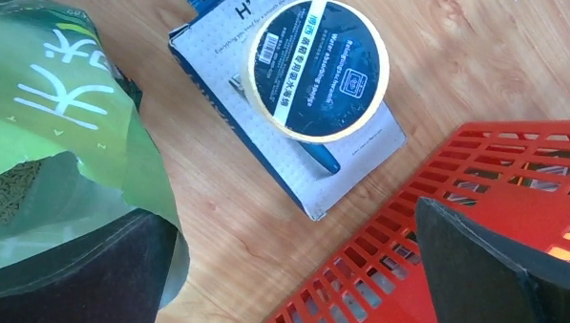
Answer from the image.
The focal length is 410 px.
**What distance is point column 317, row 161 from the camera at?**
Roughly 0.348 meters

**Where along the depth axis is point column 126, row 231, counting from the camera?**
Roughly 0.108 meters

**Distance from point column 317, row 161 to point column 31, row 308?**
Roughly 0.289 meters

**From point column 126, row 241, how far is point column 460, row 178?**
Roughly 0.310 meters

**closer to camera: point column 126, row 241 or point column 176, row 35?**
Point column 126, row 241

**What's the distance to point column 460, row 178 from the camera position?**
Roughly 0.349 meters

